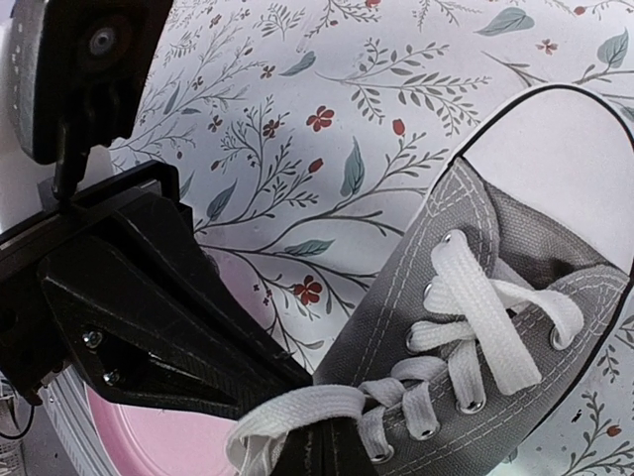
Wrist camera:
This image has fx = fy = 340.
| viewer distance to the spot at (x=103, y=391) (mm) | 95 |
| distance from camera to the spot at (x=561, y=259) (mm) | 80 |
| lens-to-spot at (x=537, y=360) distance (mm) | 75 |
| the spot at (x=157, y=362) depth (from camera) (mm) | 102 |
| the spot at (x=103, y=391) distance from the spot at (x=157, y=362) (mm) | 25 |
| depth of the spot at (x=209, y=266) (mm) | 97 |
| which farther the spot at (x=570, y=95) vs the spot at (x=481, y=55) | spot at (x=481, y=55) |
